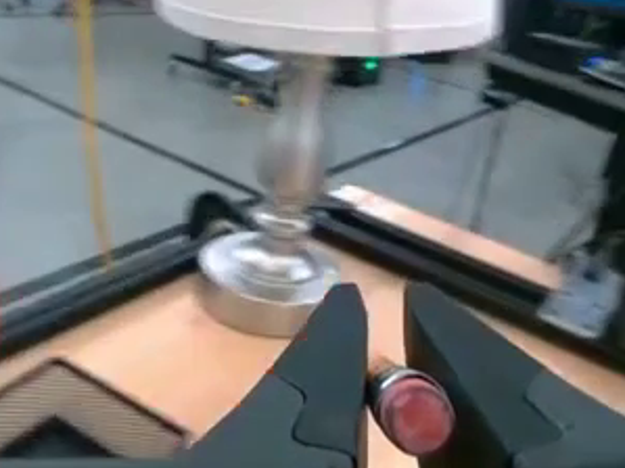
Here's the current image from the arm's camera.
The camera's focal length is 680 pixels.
[request] Please report how much more distance separates the camera from pixel 463,105 than from pixel 540,379.
[reply] Close to 4.97 m.
[request] How much distance separates the camera from pixel 354,76?
[reply] I'd say 5.22 m.
[request] Say the depth of pixel 9,218.
[reply] Roughly 2.41 m from the viewpoint.
[request] As seen in the photo, which lies farther from the camera: pixel 24,172 or pixel 404,153?
[reply] I think pixel 404,153.
[request] From this vantage point, how far off is pixel 412,262?
[reply] About 0.69 m from the camera.
